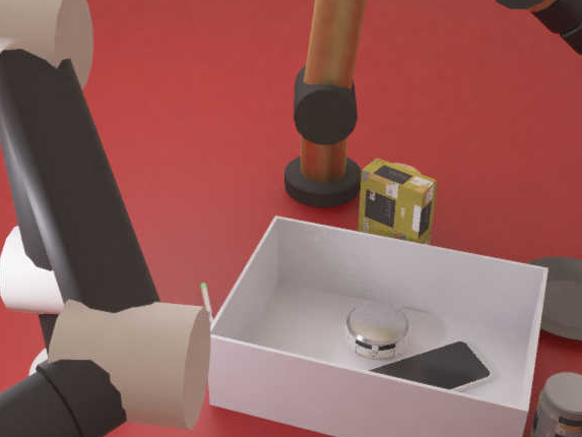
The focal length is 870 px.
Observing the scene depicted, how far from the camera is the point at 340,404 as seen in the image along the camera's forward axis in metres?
1.028

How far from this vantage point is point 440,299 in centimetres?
122.0

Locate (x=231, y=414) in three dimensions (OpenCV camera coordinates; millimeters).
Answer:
(-76, 247, 1092)

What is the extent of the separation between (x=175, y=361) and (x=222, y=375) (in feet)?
1.278

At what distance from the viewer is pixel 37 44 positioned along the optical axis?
0.802 m

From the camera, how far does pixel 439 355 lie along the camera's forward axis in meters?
1.162

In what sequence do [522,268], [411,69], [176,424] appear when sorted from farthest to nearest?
[411,69]
[522,268]
[176,424]

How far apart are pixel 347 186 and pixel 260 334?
1.166ft

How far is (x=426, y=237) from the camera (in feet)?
4.041

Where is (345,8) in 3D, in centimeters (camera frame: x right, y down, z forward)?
(8.1, -31.0, 128.1)

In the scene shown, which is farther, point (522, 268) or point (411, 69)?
point (411, 69)

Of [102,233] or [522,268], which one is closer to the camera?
[102,233]

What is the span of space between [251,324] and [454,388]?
0.950 ft

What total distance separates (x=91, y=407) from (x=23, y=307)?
35.4 centimetres

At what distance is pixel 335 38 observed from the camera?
1308 millimetres

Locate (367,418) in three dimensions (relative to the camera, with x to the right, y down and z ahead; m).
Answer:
(0.090, 0.237, 1.026)

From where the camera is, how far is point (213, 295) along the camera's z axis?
1.278 meters

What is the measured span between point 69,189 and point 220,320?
1.201ft

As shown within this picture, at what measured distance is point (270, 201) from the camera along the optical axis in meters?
1.476

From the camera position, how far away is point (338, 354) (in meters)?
1.175

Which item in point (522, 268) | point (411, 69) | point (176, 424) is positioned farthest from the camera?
point (411, 69)

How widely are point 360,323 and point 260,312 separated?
0.152 meters
